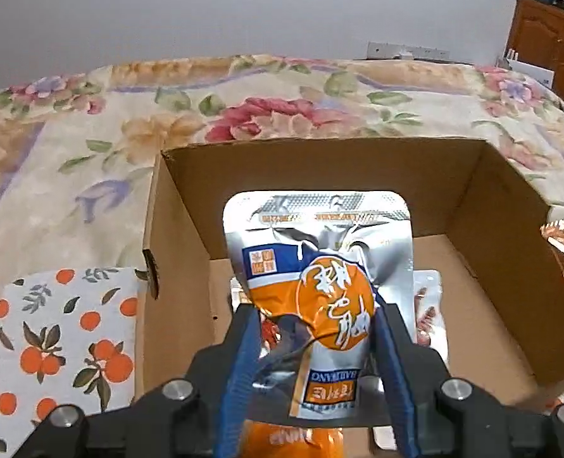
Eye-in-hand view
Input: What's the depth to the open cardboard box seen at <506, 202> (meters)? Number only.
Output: 0.320
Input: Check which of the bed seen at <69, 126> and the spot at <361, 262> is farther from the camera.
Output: bed seen at <69, 126>
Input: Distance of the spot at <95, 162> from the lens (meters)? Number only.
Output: 0.545
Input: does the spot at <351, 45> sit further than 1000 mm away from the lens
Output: Yes
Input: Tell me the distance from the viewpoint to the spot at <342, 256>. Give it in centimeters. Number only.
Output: 12.7
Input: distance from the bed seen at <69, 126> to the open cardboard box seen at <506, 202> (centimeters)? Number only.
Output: 66.7
